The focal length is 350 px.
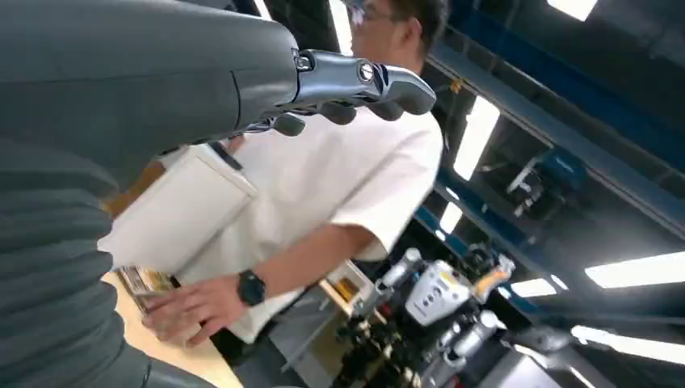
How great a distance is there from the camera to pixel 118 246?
575 millimetres

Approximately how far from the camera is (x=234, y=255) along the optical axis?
0.771 m
